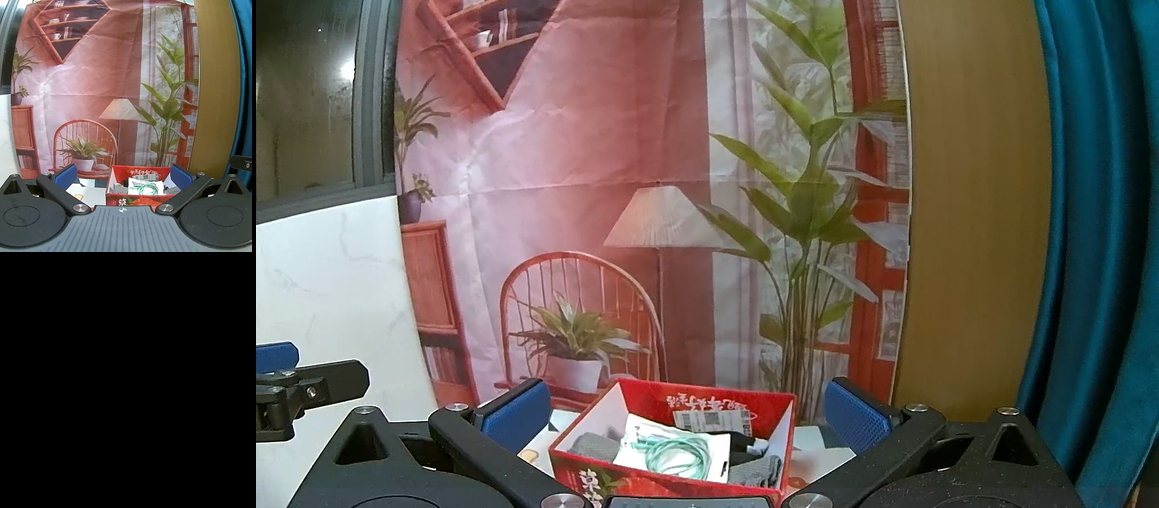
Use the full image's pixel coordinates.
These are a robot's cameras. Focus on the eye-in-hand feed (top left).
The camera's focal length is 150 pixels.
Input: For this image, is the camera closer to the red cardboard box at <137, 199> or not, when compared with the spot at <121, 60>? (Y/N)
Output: Y
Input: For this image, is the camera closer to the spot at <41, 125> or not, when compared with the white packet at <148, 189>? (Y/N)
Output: N
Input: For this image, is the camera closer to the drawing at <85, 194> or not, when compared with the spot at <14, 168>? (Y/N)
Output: Y
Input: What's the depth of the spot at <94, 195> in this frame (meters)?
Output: 0.593m
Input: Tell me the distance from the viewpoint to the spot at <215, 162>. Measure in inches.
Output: 32.5in
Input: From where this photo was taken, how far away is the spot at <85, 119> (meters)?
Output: 0.788m
